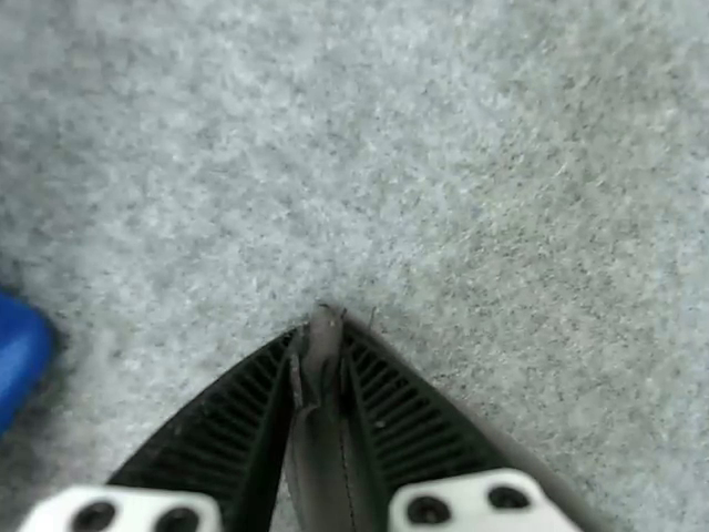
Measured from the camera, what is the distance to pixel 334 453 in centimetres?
12.4

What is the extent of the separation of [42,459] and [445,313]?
104mm

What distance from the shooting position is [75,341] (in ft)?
0.378

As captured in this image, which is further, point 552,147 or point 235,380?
point 552,147

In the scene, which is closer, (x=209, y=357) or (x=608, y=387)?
(x=209, y=357)

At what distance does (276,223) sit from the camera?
11.6cm

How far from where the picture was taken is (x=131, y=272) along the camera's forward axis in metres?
0.113

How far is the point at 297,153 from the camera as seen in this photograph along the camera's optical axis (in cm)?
11.3

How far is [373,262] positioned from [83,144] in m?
0.068

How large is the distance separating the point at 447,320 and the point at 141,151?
0.083 m

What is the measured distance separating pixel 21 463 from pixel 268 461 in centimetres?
6.7

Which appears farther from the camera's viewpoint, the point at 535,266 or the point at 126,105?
the point at 535,266

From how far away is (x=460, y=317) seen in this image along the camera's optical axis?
13.0 centimetres

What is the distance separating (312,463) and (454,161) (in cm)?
8.1

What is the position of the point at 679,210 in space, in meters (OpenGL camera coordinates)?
(0.089, 0.013, -0.134)

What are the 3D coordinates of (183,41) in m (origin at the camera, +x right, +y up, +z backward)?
(-0.033, 0.045, -0.104)

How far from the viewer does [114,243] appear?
0.366 feet

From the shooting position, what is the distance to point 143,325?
0.383 ft

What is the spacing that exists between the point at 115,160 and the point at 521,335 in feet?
0.353

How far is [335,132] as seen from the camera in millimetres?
113

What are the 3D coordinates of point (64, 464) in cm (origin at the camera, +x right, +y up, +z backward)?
(-6.7, -4.9, -12.1)
